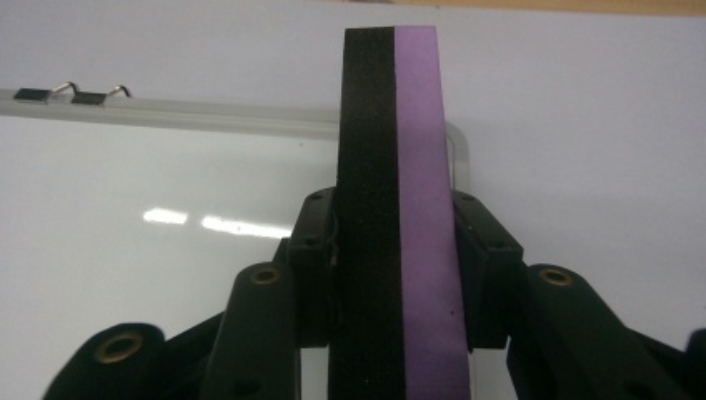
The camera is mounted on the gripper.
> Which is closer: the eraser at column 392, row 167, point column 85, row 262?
the eraser at column 392, row 167
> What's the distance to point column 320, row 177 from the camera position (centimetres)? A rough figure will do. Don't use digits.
seventeen centimetres
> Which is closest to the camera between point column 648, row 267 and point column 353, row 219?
point column 353, row 219
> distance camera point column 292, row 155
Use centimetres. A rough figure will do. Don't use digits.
eighteen centimetres
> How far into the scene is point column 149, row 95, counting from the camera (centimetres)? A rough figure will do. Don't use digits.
twenty-one centimetres
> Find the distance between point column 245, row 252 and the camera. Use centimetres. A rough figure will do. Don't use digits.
sixteen centimetres
